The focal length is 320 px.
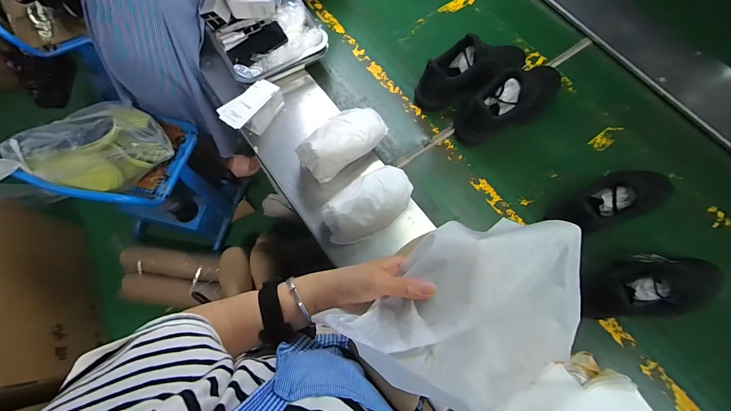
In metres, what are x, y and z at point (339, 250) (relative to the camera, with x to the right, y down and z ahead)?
(-0.059, 0.101, 0.707)

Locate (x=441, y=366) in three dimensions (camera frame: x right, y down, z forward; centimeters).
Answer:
(7.9, 16.8, 33.1)

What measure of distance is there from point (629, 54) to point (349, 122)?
3.338 feet

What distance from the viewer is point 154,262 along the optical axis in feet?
3.783

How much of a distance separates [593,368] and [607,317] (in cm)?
20.5

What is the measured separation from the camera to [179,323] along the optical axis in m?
0.283

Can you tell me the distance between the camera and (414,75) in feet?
2.994

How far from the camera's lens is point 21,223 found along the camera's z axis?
1109 mm

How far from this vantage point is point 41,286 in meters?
1.059

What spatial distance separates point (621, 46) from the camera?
109.5cm

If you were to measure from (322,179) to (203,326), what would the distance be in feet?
1.587

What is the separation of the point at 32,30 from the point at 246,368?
1.566m

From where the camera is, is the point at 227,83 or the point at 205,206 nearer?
the point at 227,83

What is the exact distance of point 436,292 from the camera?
0.334 meters

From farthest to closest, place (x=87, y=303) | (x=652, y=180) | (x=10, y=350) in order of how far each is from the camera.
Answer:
1. (x=87, y=303)
2. (x=10, y=350)
3. (x=652, y=180)

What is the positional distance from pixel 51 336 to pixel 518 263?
1.375 meters

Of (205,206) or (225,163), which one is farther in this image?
(225,163)

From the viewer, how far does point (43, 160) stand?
786mm

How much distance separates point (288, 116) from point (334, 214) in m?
0.355

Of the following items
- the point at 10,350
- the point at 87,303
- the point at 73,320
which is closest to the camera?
the point at 10,350

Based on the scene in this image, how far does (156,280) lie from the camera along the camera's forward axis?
115.2cm

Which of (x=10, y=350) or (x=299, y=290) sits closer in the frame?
(x=299, y=290)

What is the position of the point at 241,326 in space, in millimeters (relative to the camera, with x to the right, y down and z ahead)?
(-131, 129, 336)
